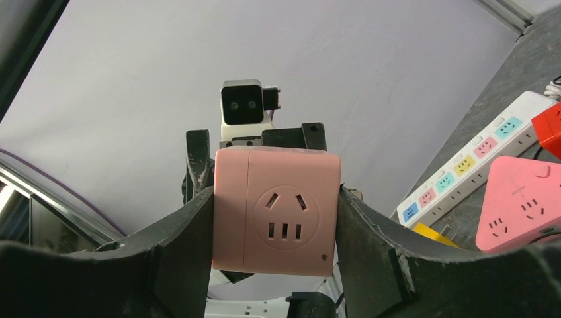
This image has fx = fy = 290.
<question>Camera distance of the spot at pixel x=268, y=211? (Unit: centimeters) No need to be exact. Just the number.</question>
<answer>13</answer>
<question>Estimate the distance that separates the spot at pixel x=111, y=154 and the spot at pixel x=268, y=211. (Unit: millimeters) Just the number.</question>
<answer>744</answer>
